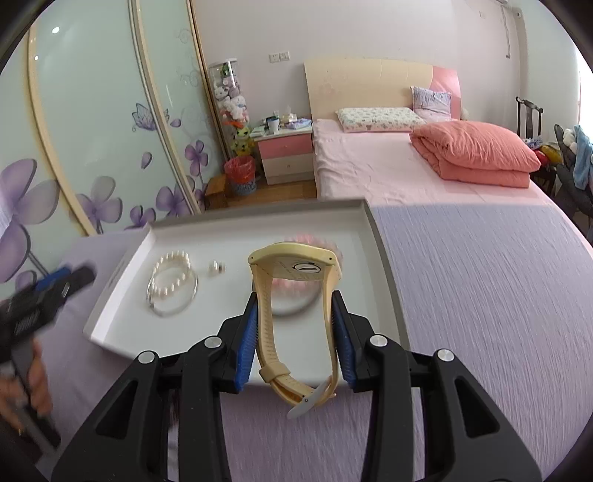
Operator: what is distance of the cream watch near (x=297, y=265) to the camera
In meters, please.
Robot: Estimated at 0.115 m.
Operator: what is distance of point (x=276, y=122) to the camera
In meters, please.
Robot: Estimated at 1.709 m.
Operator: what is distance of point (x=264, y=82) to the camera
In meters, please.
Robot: Estimated at 1.666 m.
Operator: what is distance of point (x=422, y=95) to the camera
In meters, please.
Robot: Estimated at 1.452 m.
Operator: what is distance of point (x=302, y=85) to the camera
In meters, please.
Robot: Estimated at 1.682 m.
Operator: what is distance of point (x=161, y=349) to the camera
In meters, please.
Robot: Estimated at 0.182 m.
